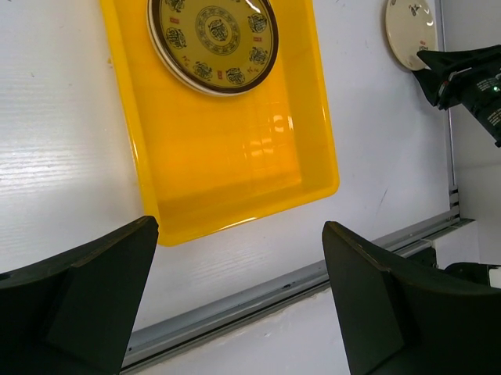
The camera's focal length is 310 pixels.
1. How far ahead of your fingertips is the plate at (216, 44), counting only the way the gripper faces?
~26.6 centimetres
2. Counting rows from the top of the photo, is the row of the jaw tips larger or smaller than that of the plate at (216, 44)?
larger
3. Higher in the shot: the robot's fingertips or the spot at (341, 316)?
the robot's fingertips
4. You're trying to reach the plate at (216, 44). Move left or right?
left
